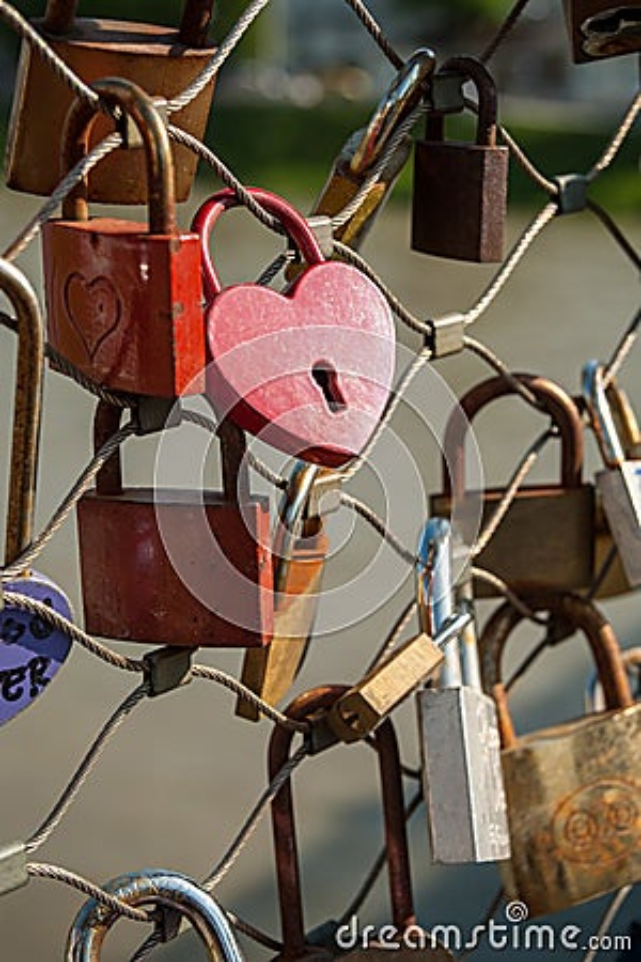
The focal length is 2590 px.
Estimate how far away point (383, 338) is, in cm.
57.4
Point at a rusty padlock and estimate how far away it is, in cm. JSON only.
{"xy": [127, 272], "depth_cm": 52.7}
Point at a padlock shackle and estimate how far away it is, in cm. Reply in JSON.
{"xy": [291, 834], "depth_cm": 64.6}
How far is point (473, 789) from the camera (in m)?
0.626
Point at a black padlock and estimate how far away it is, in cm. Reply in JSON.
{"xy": [462, 180], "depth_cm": 65.0}
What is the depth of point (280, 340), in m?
0.553
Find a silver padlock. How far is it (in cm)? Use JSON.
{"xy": [460, 732], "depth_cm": 63.3}
